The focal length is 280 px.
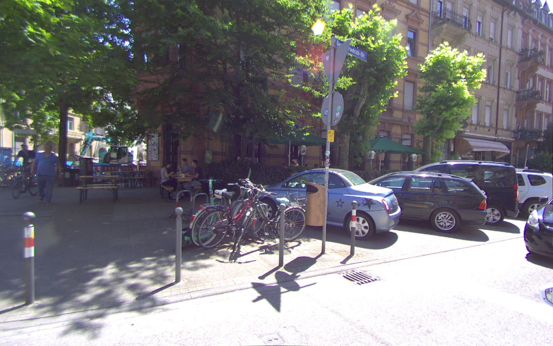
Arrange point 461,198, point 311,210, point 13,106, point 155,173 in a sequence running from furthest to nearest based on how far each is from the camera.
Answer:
point 13,106, point 155,173, point 461,198, point 311,210

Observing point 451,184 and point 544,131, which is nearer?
point 451,184

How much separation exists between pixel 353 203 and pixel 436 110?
12.8m

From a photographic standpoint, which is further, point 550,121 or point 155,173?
point 550,121

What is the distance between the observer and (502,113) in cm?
2679

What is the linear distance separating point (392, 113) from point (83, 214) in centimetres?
1871

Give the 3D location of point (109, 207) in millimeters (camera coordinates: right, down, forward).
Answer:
(-4669, 861, 7812)

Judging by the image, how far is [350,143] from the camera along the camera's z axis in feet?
46.5

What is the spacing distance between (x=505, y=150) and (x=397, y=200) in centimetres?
2614

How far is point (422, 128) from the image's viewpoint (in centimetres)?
1613

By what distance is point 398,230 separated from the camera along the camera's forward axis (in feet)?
23.0

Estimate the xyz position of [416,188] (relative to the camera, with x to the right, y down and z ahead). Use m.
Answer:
(4.41, 0.40, 9.08)

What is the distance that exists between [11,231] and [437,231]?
9177 millimetres

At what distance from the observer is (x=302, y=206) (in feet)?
18.5

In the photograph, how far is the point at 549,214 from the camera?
5.37m

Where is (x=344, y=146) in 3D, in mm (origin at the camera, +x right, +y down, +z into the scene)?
(3280, -1375, 14112)

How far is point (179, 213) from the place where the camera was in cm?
745

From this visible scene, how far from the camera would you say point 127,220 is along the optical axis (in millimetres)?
6457

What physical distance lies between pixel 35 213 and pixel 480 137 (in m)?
29.2

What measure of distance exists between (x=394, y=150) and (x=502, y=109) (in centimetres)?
1681

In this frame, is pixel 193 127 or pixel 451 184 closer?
pixel 451 184

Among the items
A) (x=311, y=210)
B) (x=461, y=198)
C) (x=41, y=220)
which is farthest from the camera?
(x=461, y=198)

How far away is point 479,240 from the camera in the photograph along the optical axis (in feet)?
21.0
